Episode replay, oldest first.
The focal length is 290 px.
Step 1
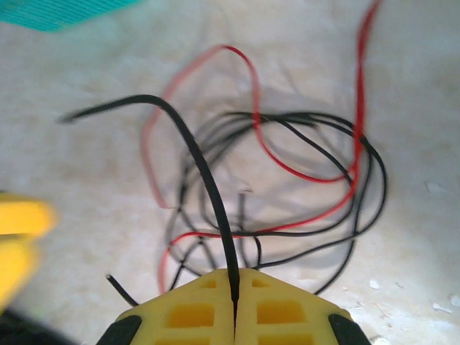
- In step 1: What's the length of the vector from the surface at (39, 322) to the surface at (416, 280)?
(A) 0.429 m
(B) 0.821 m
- A
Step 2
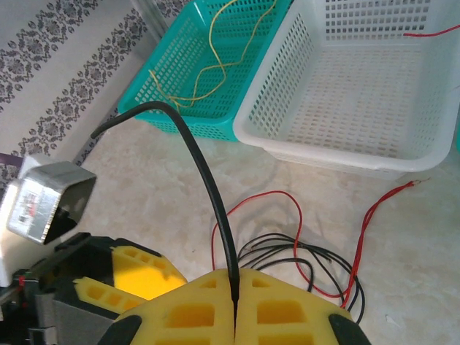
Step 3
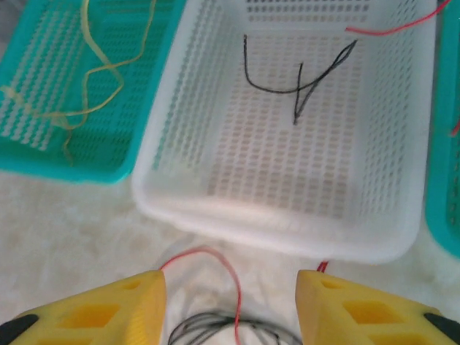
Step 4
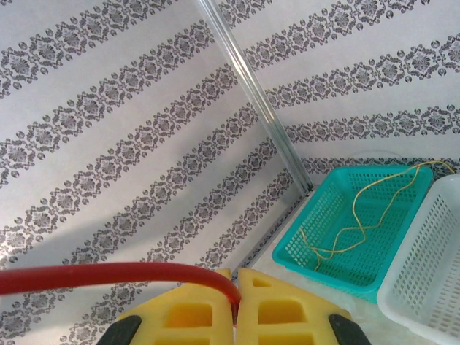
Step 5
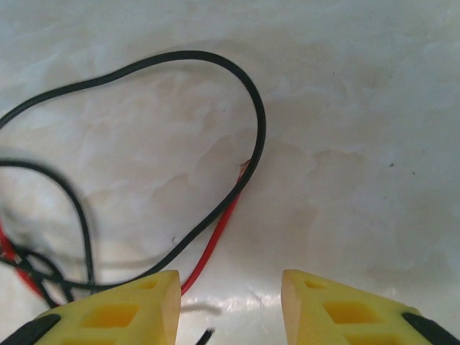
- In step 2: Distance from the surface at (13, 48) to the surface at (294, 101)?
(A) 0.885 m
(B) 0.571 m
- B
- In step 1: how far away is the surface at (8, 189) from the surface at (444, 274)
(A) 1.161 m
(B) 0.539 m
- B
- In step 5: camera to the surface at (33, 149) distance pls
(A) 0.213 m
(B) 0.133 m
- B
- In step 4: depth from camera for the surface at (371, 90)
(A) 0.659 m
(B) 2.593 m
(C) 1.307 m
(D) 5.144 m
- A
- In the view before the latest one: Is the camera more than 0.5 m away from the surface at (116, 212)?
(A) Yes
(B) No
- A
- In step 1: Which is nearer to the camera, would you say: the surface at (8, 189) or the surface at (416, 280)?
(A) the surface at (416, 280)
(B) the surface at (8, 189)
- A
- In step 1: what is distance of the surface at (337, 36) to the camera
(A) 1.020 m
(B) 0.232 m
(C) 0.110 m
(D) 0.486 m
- B
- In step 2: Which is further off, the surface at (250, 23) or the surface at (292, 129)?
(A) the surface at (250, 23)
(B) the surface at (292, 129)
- A
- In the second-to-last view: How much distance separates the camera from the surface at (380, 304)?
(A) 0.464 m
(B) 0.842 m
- A
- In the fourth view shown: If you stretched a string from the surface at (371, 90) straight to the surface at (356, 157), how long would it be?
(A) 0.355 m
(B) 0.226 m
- B
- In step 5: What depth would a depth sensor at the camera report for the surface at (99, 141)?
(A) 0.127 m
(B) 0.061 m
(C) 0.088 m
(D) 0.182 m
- A
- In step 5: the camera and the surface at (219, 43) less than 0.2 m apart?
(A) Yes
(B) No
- A
